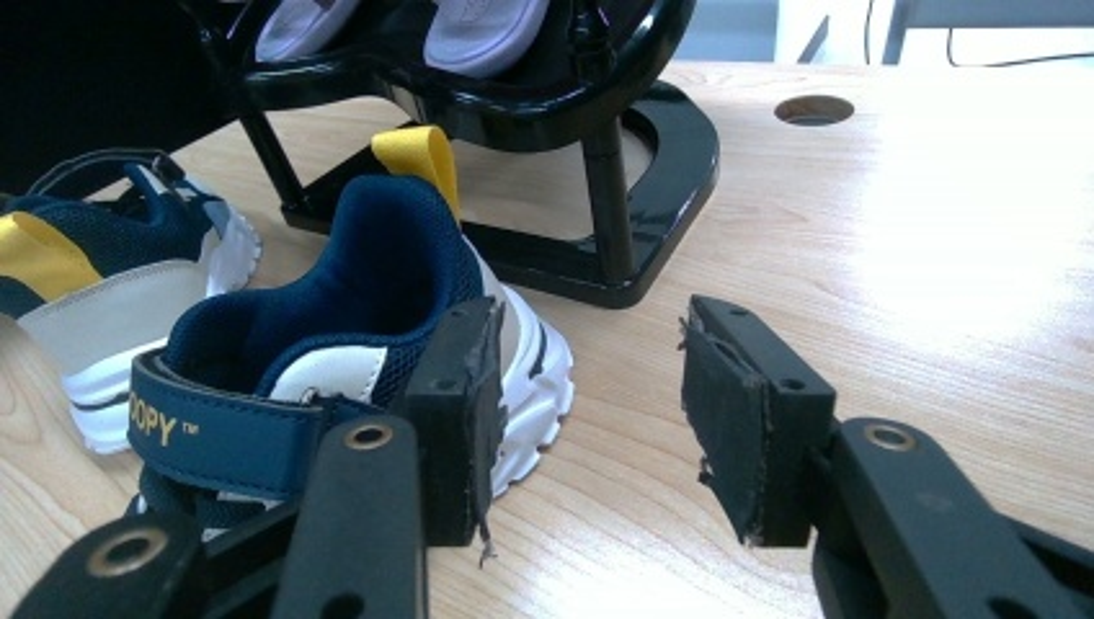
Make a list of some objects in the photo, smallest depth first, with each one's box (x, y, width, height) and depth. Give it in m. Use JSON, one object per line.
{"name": "navy blue shoe", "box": [129, 175, 444, 354], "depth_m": 0.121}
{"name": "black shoe rack", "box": [178, 0, 542, 310], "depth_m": 0.202}
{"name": "navy blue shoe", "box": [0, 152, 261, 302], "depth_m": 0.222}
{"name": "white shoe", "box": [423, 0, 127, 77], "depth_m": 0.228}

